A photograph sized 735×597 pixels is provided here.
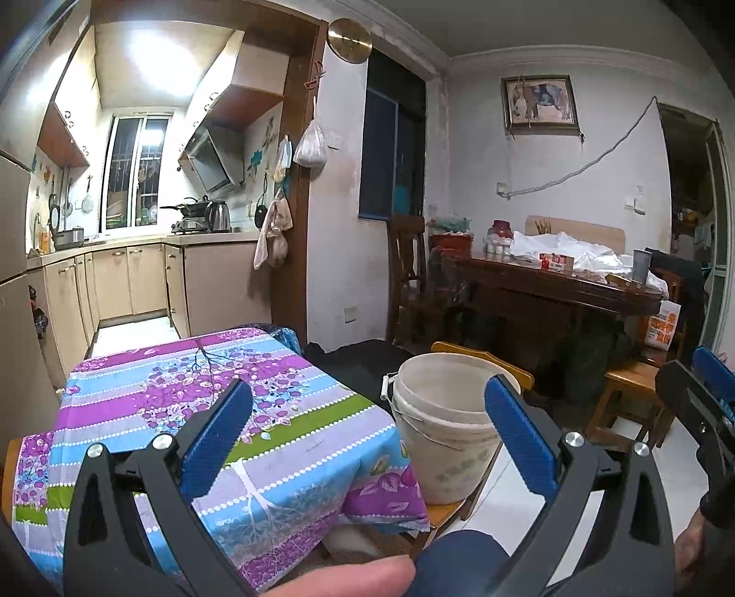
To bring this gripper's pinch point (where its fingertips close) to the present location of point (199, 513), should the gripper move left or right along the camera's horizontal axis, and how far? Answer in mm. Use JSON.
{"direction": "left", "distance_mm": 190}

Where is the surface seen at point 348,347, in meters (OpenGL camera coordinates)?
(-0.125, -0.252, -1.608)

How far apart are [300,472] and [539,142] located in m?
2.296

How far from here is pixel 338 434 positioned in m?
0.385

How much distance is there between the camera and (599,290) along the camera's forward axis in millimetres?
632

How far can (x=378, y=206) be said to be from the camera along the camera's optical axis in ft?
5.776

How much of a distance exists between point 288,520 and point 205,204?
1.826 m

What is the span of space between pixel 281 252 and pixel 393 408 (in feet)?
3.478

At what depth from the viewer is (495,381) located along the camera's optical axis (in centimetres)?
10.2

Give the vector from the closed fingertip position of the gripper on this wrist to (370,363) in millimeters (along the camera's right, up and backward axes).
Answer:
(2, -264, -1256)

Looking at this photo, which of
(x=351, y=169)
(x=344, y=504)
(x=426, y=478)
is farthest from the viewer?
(x=351, y=169)

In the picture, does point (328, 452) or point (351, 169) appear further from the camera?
point (351, 169)

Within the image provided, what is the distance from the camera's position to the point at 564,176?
58.37 inches

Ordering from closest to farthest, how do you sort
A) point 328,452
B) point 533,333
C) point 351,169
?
point 328,452 → point 533,333 → point 351,169

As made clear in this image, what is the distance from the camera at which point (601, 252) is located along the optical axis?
3.648 feet

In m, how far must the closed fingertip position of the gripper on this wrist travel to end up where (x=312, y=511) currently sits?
0.300

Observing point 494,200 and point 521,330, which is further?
point 494,200

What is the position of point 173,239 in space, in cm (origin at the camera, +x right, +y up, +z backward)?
(-112.7, 36.5, -129.7)

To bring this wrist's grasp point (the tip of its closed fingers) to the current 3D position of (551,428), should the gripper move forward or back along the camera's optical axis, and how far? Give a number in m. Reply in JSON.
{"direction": "back", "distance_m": 0.061}

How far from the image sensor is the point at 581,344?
3.678 ft

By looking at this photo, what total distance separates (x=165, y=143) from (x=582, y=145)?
3926 mm

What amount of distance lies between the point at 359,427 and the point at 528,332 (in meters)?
1.107

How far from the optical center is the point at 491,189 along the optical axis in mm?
1902

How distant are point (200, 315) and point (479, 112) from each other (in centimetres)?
248.3

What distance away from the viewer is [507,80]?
60.14 inches

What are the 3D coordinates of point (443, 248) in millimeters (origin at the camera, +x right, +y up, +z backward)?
(539, 405, -1985)

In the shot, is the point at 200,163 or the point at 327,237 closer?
the point at 327,237
